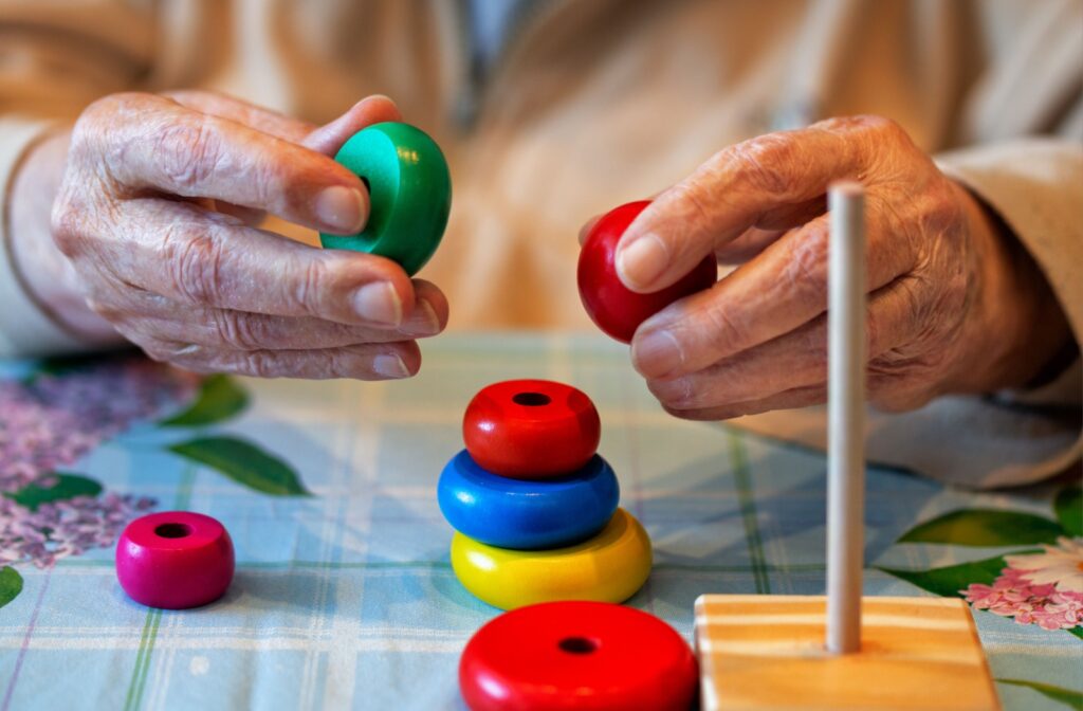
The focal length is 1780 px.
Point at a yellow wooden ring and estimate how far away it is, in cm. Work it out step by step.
Pixel: (557, 567)
Opposite edges: (456, 576), (648, 559)
Span in pixels = √((648 - 456)² + (576 - 559)²) = 193 px
True span ≈ 6.7 cm
Distance from the camera = focal length × true span / span in pixels = 1780 × 6.7 / 193 = 61.8 cm
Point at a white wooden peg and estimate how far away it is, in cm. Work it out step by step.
Pixel: (846, 416)
Opposite edges: (846, 182), (846, 651)
Span in pixels = 651 - 182 = 469 px
True span ≈ 13.7 cm
Distance from the camera = focal length × true span / span in pixels = 1780 × 13.7 / 469 = 52.0 cm
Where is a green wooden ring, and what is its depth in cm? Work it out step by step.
Pixel: (398, 194)
Opposite edges: (392, 122), (407, 273)
Span in pixels = √((407 - 392)² + (273 - 122)²) = 152 px
True span ≈ 5.1 cm
Distance from the camera = focal length × true span / span in pixels = 1780 × 5.1 / 152 = 59.7 cm
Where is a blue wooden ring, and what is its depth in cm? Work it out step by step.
Pixel: (528, 504)
Opposite edges: (437, 499), (615, 506)
Span in pixels = √((615 - 437)² + (506 - 499)²) = 178 px
True span ≈ 6.1 cm
Distance from the camera = focal length × true span / span in pixels = 1780 × 6.1 / 178 = 61.0 cm
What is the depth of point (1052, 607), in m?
0.62
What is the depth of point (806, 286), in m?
0.60
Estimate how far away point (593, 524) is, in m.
0.62
